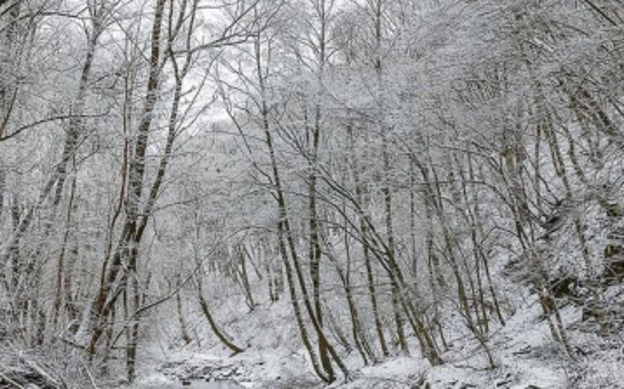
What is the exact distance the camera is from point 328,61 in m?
24.6

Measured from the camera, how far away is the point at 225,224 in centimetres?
2601

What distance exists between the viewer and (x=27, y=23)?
16.7 metres

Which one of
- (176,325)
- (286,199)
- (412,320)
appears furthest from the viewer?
(176,325)

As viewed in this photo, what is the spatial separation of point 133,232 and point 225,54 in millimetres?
6770

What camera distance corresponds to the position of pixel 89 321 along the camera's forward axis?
59.9 feet

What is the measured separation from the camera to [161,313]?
23.7 m

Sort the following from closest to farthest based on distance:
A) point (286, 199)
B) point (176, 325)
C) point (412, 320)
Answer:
point (412, 320)
point (286, 199)
point (176, 325)

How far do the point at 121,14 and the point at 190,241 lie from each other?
1247 centimetres

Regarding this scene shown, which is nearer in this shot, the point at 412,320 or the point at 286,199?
the point at 412,320

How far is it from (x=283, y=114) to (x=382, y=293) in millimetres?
5841

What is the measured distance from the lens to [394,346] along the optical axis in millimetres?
24893

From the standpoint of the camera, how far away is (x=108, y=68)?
20.2 meters

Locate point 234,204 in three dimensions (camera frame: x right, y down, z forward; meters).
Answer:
(-2.41, 0.32, 24.69)

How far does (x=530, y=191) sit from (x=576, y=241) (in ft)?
12.7

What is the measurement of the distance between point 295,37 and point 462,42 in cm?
950

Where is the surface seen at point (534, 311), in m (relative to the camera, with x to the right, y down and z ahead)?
(5.26, 2.80, 19.79)

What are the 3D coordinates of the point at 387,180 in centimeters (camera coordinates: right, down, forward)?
(182, -34, 2005)

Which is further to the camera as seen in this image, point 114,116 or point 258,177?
point 258,177

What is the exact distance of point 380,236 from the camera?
67.9ft

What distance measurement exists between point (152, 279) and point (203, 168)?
13.4 feet

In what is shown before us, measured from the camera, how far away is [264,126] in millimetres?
23500

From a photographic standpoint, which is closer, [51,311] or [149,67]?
[51,311]
